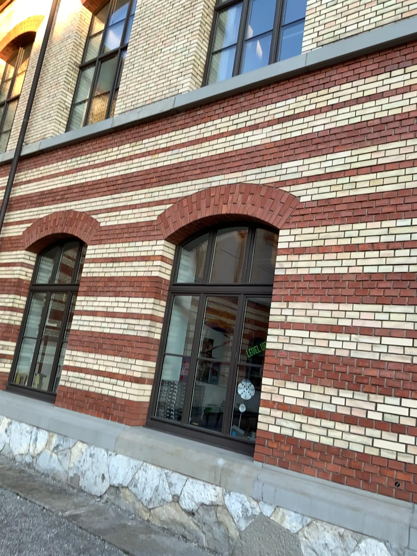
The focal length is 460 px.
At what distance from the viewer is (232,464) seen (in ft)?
14.6

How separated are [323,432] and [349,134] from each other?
115 inches

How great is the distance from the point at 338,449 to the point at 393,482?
484mm

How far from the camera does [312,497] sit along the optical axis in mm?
3906

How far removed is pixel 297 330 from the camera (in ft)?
14.7

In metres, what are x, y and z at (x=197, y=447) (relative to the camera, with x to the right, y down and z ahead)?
(-0.11, 1.82, 4.80)

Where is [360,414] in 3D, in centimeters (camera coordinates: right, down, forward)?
(130, 121, 393)

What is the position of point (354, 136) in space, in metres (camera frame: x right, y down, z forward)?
(1.47, -1.36, 4.65)

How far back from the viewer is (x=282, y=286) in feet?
15.4

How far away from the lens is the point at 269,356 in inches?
181

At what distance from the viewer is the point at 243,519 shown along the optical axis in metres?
4.20

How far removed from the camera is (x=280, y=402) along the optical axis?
4.41 meters

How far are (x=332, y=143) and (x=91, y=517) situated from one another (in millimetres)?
4503

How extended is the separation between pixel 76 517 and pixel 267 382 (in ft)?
7.59

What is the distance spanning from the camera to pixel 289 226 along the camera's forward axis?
4.84 m

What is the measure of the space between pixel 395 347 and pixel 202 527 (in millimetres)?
2498

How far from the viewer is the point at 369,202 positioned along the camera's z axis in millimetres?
4336
